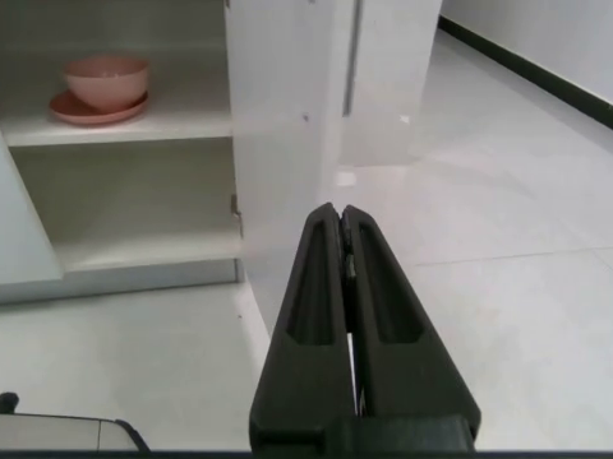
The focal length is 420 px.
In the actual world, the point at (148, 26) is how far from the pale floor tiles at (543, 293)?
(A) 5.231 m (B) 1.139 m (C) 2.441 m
B
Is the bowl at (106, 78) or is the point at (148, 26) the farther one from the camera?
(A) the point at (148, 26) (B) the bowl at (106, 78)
A
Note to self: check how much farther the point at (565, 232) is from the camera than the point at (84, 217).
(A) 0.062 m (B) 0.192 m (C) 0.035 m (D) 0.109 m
B
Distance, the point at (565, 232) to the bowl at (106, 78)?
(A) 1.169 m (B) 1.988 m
A
